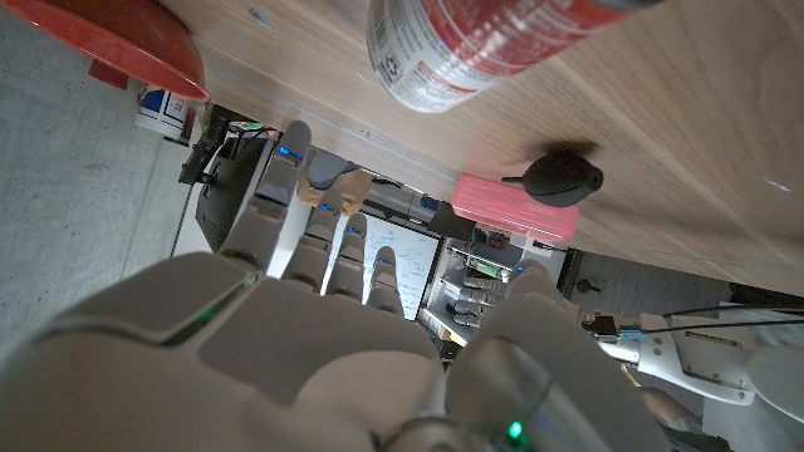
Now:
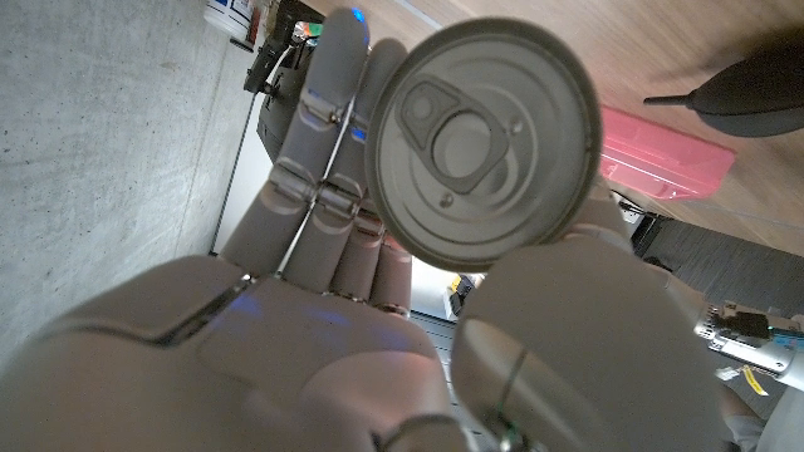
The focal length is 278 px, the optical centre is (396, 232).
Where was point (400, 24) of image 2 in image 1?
[318, 128]
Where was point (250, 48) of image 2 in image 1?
[185, 143]
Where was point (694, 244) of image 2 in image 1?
[610, 263]
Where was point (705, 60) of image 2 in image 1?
[524, 156]
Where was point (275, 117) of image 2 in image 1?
[215, 203]
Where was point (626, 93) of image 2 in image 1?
[492, 171]
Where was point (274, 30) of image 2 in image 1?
[208, 130]
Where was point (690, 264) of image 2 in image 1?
[612, 281]
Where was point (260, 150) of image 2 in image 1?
[199, 235]
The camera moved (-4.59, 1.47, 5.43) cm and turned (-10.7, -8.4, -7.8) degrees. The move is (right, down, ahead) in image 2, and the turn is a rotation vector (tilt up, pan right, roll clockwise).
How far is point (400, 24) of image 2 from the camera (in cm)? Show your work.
Same point in image 1: (318, 128)
Lens distortion: small, but non-square pixels can throw off triangulation
Depth by eye: about 44.6 cm
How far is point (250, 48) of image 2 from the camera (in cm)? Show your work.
Same point in image 1: (185, 143)
Lens distortion: small, but non-square pixels can throw off triangulation
Depth by eye: about 100.5 cm
